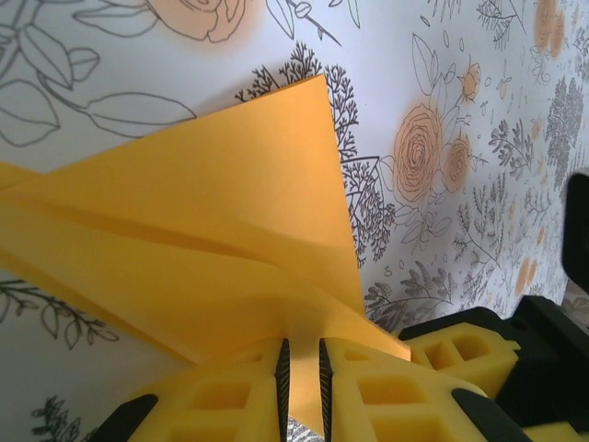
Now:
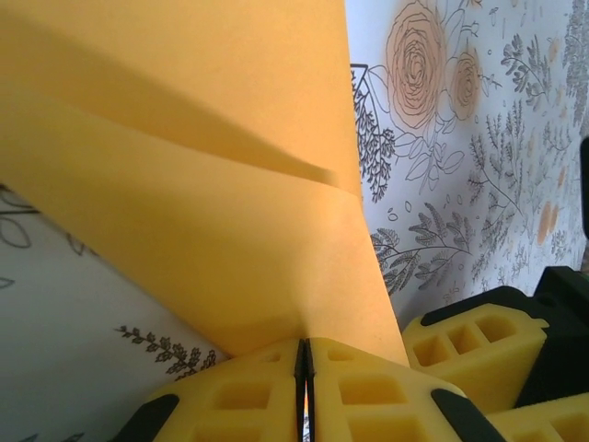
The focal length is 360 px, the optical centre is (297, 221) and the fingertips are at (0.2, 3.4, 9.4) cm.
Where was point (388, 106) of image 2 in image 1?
[392, 186]
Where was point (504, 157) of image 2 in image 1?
[487, 221]
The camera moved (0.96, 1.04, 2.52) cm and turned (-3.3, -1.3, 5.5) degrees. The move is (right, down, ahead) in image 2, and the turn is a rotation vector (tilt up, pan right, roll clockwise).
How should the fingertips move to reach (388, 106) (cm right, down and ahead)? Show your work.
Same point in image 1: (392, 186)
Lens distortion: small
Without the rotation = (392, 186) rotated by (3.3, 1.3, -5.5) degrees = (397, 155)
Disparity in y = 155 - 106 = 49 px
Pixels from centre = 155 - 221 = -66 px
Depth = (focal length · move down - pixels from centre · move ahead) / disparity = (360 · 1.04 - (-66) · 2.52) / 49 = (374.4 - (-166.32)) / 49 = 540.72 / 49 = 11.0 cm
Right of the camera = (x - centre x) · depth / focal length = (388 - 297) · 11.0 / 360 = 2.8 cm
Down from the camera = (y - centre y) · depth / focal length = (106 - 221) · 11.0 / 360 = -3.5 cm
From the fingertips = (right, down, depth) - fingertips = (2.8, -3.5, 11.0) - (0.2, 3.4, 9.4) = (2.6, -6.9, 1.6) cm
Would the fingertips close on that exact spot? no
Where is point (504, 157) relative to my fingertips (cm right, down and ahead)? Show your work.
Same point in image 1: (487, 221)
Lens distortion: small
Without the rotation = (487, 221) rotated by (3.3, 1.3, -5.5) degrees = (496, 181)
Disparity in y = 181 - 157 = 24 px
Pixels from centre = 181 - 221 = -40 px
Depth = (focal length · move down - pixels from centre · move ahead) / disparity = (360 · 1.04 - (-40) · 2.52) / 24 = (374.4 - (-100.8)) / 24 = 475.2 / 24 = 19.8 cm
Right of the camera = (x - centre x) · depth / focal length = (504 - 297) · 19.8 / 360 = 11.4 cm
Down from the camera = (y - centre y) · depth / focal length = (157 - 221) · 19.8 / 360 = -3.5 cm
From the fingertips = (right, down, depth) - fingertips = (11.4, -3.5, 19.8) - (0.2, 3.4, 9.4) = (11.2, -6.9, 10.4) cm
Would the fingertips close on that exact spot? no
